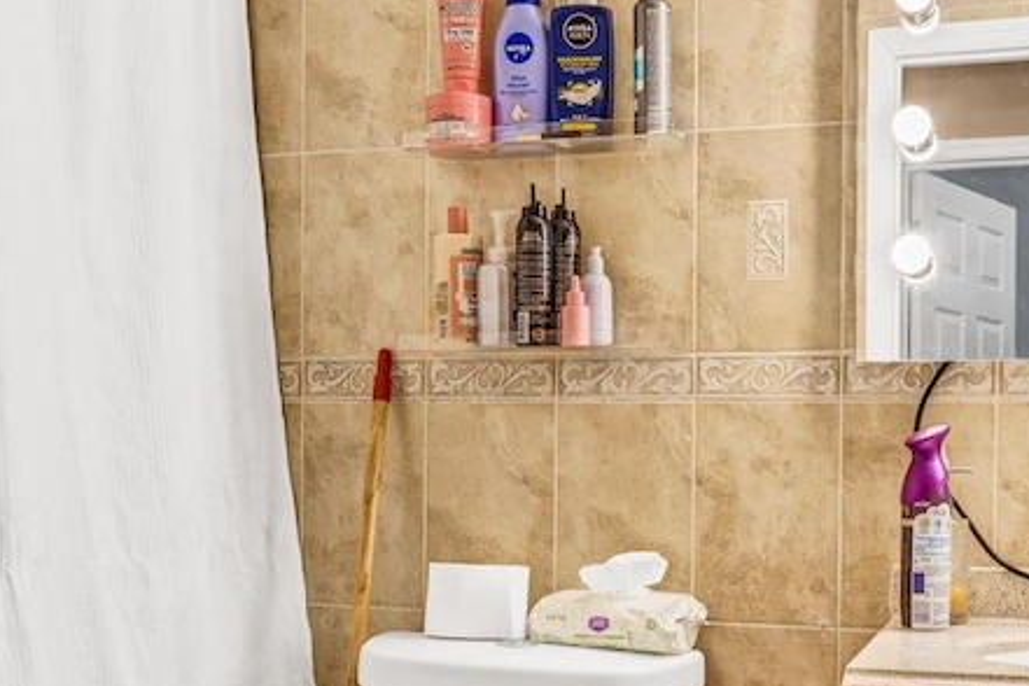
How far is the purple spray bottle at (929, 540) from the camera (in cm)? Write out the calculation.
Opposite edges: (927, 427), (925, 630)
Actual span ≈ 24.0 cm
Span in pixels = sqrt((927 - 925)^2 + (630 - 427)^2) = 203 px
Focal length ≈ 1370 px
Distance from the camera = focal length * actual span / span in pixels = 1370 * 24.0 / 203 = 162.0 cm
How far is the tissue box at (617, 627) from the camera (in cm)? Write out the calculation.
Opposite edges: (531, 609), (702, 627)
Actual span ≈ 21.4 cm
Span in pixels = sqrt((702 - 531)^2 + (627 - 609)^2) = 172 px
Distance from the camera = focal length * actual span / span in pixels = 1370 * 21.4 / 172 = 170.5 cm
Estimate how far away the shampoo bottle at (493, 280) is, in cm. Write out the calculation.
Opposite edges: (493, 211), (493, 349)
Actual span ≈ 18.3 cm
Span in pixels = 349 - 211 = 138 px
Distance from the camera = focal length * actual span / span in pixels = 1370 * 18.3 / 138 = 181.7 cm
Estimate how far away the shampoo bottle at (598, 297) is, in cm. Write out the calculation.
Opposite edges: (592, 246), (604, 347)
Actual span ≈ 13.3 cm
Span in pixels = sqrt((604 - 592)^2 + (347 - 246)^2) = 102 px
Distance from the camera = focal length * actual span / span in pixels = 1370 * 13.3 / 102 = 178.6 cm
